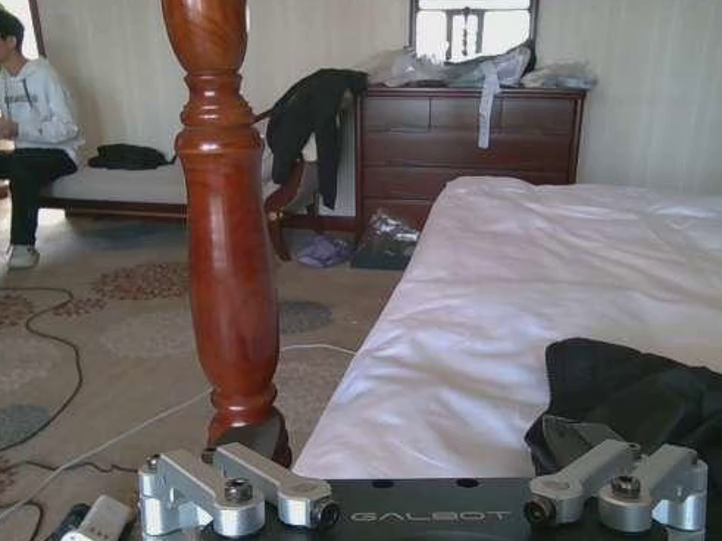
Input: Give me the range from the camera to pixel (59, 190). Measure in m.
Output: I'd estimate 3.250 m.
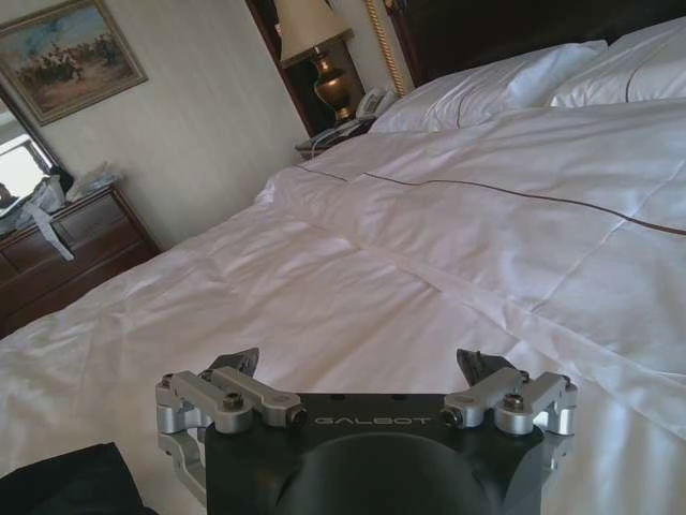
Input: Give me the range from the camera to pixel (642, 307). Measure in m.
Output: I'd estimate 0.401 m.
